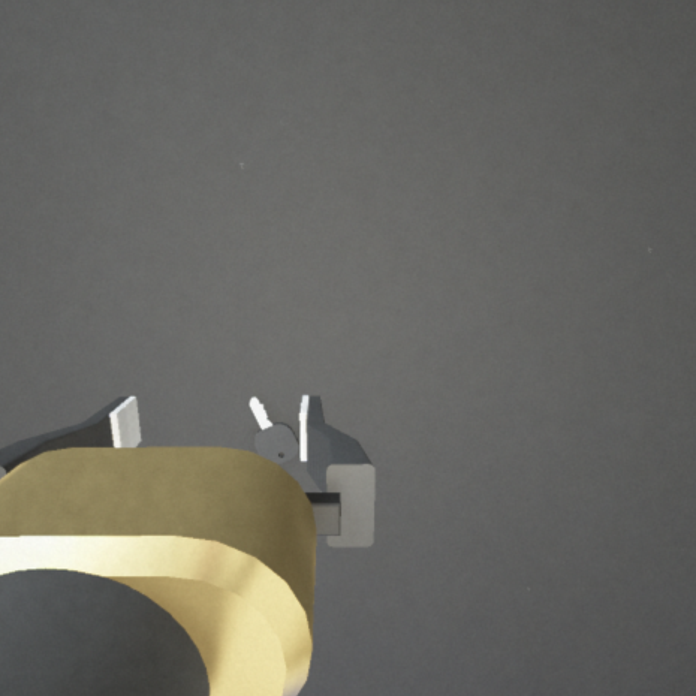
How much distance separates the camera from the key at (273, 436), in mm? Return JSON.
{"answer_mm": 290}

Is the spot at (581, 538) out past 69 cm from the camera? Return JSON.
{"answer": false}

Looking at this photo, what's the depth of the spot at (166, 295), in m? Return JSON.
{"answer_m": 0.269}

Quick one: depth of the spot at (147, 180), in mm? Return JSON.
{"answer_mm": 253}

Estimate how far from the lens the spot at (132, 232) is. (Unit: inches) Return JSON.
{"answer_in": 10.2}

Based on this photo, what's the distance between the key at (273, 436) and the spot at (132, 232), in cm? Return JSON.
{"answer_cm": 14.6}

